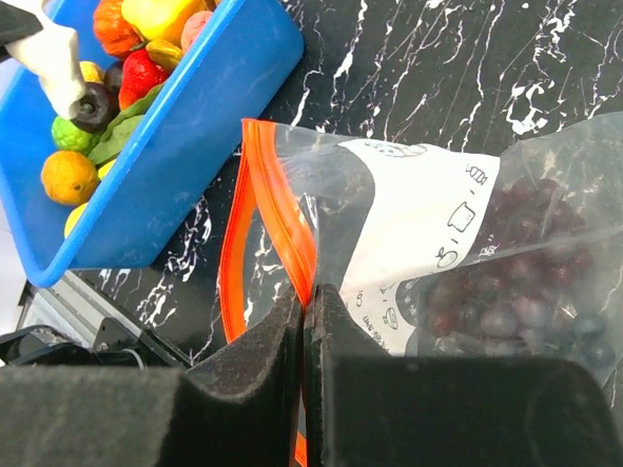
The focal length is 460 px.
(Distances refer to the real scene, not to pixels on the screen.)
The segment joining the spot at (121, 174) and the spot at (67, 346) has a length of 17.1 centimetres.
Measured from the camera, the spot at (121, 174) is 42.2 centimetres away.
Looking at the spot at (190, 251) and the spot at (610, 329), the one further back is the spot at (190, 251).
Looking through the camera, the spot at (53, 464) is about 3.0 centimetres away.
The spot at (521, 183) appears at a camera distance of 33.1 centimetres.
The spot at (67, 346) appears at a camera distance of 43.8 centimetres.
The spot at (122, 251) sits 50.8 centimetres from the camera.
